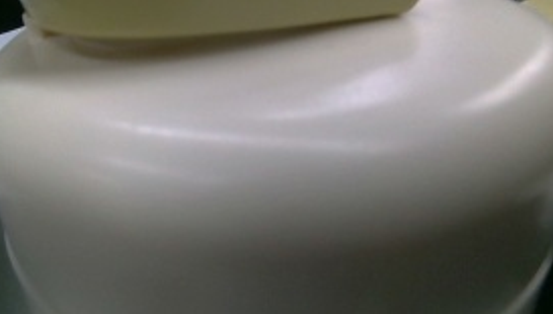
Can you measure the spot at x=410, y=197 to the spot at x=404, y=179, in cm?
0.2
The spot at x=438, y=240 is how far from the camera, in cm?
4.8
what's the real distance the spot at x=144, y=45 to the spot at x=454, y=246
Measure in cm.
4.5
